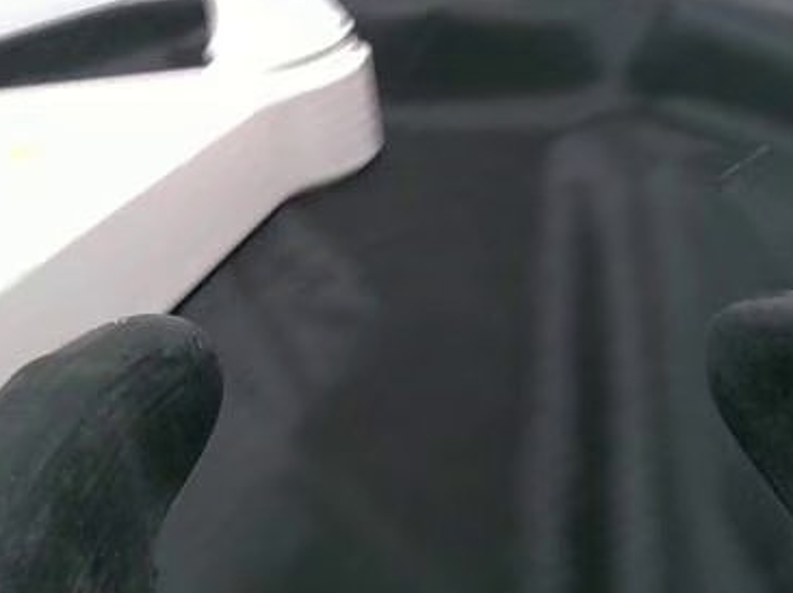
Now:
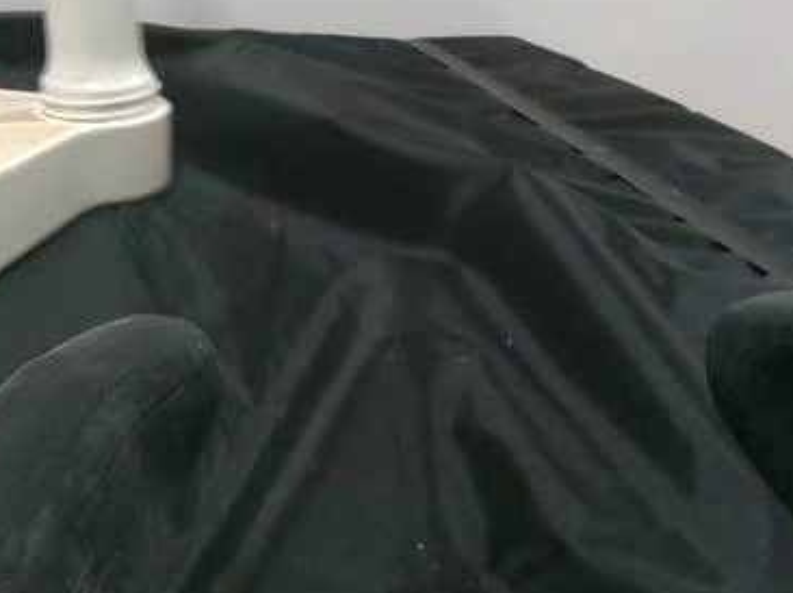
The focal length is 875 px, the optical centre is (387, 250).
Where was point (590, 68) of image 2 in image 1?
out of view
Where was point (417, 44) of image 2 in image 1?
out of view
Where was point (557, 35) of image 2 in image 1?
out of view
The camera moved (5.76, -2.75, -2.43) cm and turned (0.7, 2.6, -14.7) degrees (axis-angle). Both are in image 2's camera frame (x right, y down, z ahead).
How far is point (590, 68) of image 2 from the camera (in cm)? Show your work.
In image 1: out of view, so can't triangulate
Estimated depth ≈ 61.1 cm
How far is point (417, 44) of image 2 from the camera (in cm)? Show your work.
In image 1: out of view, so can't triangulate
Estimated depth ≈ 61.2 cm
